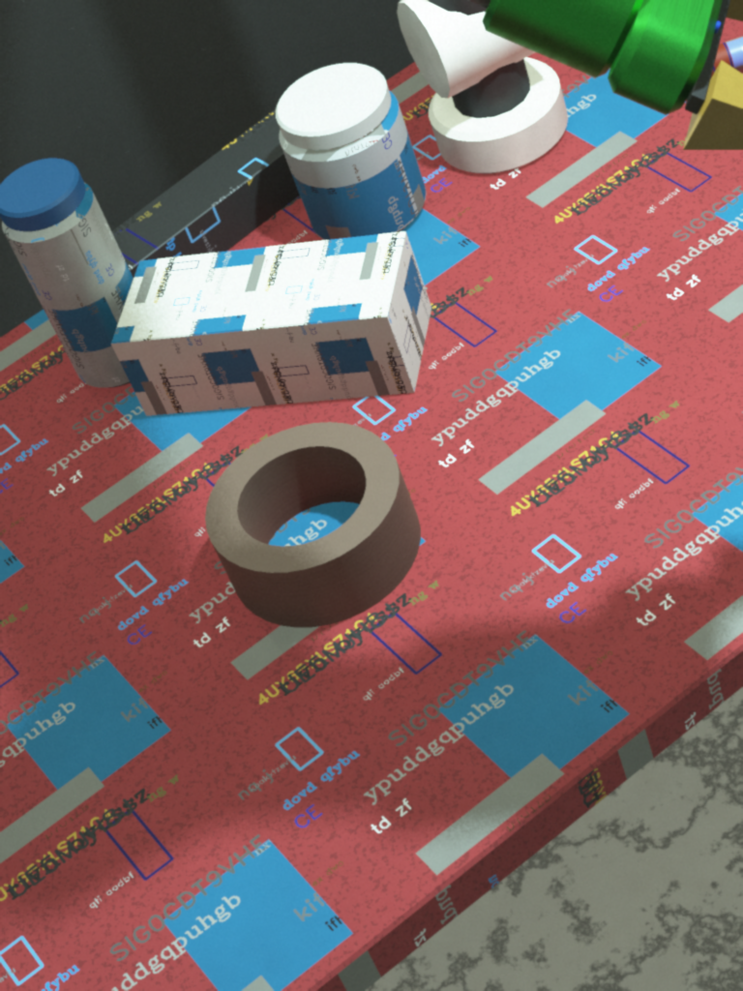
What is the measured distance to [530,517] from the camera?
1.17 meters

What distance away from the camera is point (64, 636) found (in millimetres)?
1205

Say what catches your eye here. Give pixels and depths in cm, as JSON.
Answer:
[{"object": "jar", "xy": [349, 153], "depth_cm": 131.9}]

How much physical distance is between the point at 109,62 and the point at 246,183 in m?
0.36

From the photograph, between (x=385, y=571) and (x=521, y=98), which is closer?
(x=385, y=571)

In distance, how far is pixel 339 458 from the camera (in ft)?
3.89

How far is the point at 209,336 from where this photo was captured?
1.26 m

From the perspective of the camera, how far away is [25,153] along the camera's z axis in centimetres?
169.9

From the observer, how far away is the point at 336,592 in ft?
3.73

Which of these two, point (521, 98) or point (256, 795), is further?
point (521, 98)

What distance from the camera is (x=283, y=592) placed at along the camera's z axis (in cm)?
113.8

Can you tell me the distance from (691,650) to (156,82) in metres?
0.86

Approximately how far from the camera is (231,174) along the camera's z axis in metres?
1.41

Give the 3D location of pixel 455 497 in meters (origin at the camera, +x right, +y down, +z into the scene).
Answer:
(0.049, 0.001, 1.195)

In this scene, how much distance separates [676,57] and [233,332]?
47.3cm

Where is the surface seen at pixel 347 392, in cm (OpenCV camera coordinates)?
(-1.5, -6.4, 127.4)

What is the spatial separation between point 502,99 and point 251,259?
21.4 centimetres

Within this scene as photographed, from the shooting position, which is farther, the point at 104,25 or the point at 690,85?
the point at 104,25
